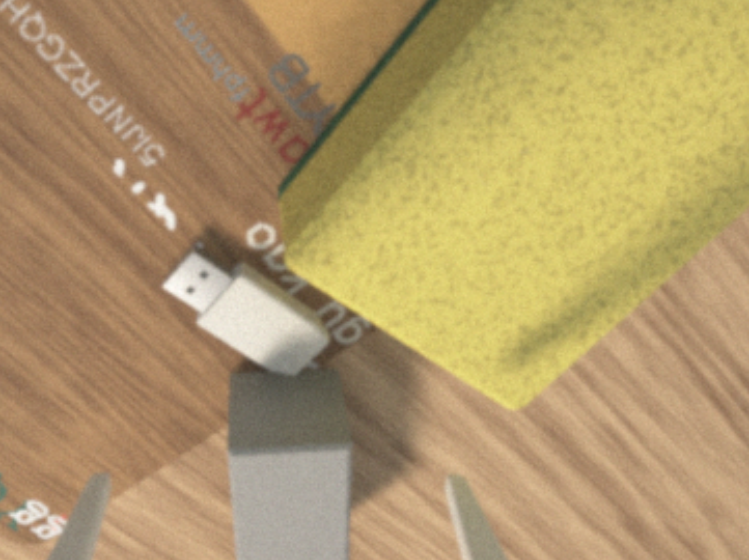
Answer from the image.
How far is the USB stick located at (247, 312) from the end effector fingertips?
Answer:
The USB stick located at (247, 312) is 4.6 cm away.
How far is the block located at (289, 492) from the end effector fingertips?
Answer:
The block located at (289, 492) is 3.4 cm away.
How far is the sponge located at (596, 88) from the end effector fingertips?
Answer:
The sponge located at (596, 88) is 9.1 cm away.
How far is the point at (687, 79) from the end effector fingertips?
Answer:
The point at (687, 79) is 10.1 cm away.
